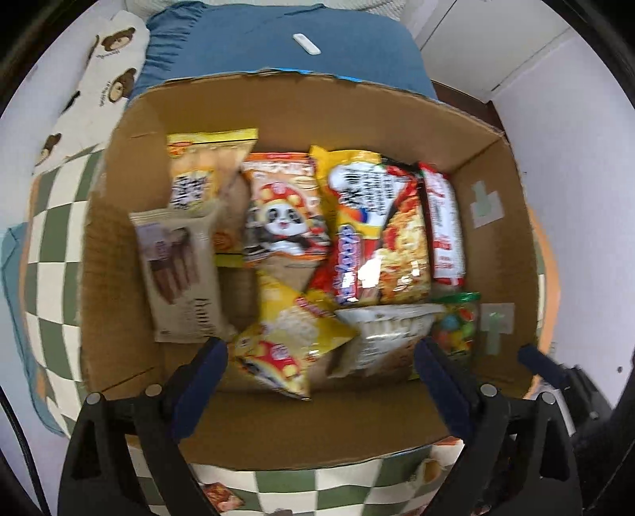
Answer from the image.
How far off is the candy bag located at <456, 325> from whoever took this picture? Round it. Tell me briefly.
Approximately 19 centimetres.
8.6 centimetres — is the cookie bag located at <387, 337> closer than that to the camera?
no
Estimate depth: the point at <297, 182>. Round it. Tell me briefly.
About 20 centimetres.
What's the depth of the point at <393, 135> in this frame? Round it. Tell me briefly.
Roughly 19 centimetres from the viewpoint.
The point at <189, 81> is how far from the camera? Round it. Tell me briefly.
Close to 12 centimetres.
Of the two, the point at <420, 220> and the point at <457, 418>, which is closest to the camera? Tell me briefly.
The point at <457, 418> is the nearer one.
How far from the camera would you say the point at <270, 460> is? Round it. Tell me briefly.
The depth is 10 centimetres.
